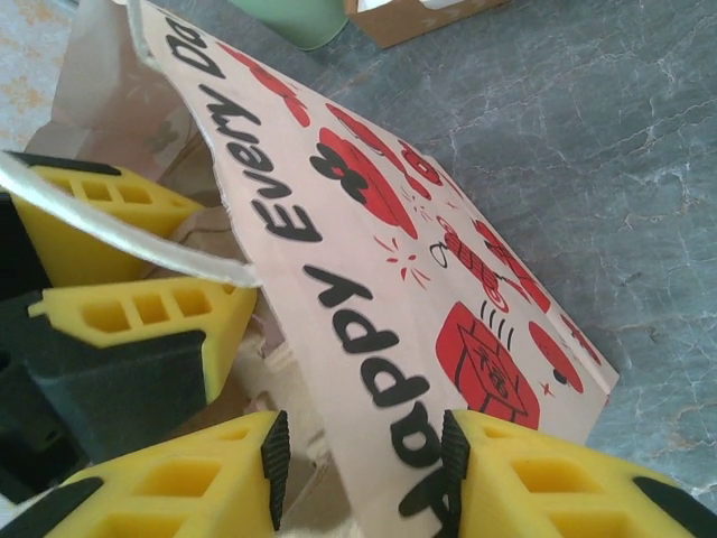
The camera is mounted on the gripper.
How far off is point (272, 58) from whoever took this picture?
494 millimetres or so.

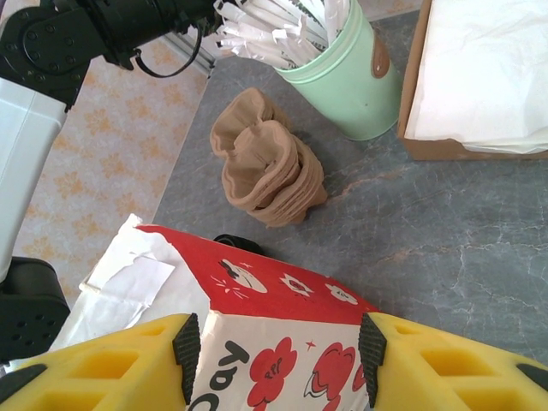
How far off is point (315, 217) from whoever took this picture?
458 millimetres or so.

